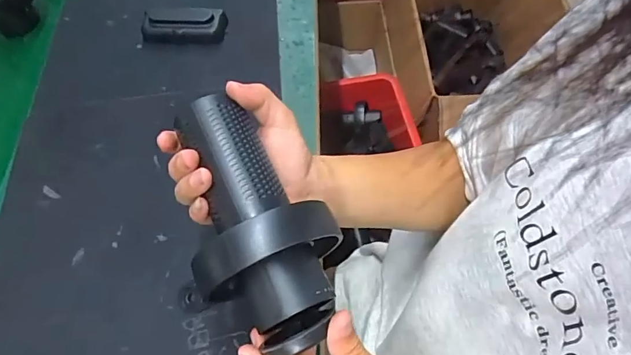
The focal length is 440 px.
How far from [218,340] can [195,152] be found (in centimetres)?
18.6

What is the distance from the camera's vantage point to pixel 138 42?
0.59 metres

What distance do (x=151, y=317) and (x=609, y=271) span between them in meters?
0.36

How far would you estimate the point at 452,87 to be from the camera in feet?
5.09

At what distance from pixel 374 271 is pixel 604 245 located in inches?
13.09

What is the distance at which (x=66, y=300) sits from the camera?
420 millimetres

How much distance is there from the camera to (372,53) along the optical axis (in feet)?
5.52

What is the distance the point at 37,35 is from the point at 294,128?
0.51m

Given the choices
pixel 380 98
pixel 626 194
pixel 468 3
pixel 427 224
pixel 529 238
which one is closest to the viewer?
pixel 626 194

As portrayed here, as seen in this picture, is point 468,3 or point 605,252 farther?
point 468,3

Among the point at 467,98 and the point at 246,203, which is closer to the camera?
the point at 246,203

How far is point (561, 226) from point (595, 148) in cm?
4.9

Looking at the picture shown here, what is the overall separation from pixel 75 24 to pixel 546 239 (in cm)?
64.2

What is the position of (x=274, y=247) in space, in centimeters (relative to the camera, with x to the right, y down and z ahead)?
(-2.3, 4.0, 25.1)

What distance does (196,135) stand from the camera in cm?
30.7

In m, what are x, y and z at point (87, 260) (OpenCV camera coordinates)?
(-0.226, 0.082, 0.441)

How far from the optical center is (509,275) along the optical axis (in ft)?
0.96

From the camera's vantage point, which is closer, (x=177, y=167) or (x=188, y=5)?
(x=177, y=167)

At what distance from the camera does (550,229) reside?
0.27 meters

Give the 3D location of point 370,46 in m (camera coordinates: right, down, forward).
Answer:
(0.209, -0.493, 1.669)

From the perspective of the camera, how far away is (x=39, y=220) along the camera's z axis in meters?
0.46

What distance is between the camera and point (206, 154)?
0.30 m

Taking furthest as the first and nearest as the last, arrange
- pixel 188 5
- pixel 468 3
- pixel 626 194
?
1. pixel 468 3
2. pixel 188 5
3. pixel 626 194
